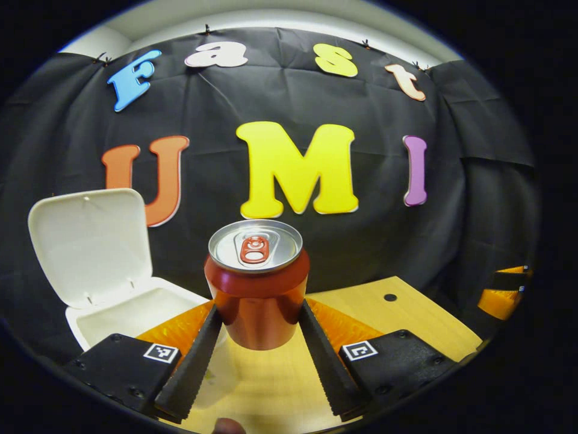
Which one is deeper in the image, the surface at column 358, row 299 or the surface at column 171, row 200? The surface at column 358, row 299.
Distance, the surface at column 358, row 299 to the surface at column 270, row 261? Approx. 64 cm.
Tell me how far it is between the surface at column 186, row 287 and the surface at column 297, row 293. Approx. 55 cm.
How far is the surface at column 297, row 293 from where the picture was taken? Approx. 10 cm.
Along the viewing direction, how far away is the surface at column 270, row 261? Approx. 9 cm.
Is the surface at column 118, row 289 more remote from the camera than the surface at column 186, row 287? Nope.
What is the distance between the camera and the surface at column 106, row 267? Approx. 18 cm.
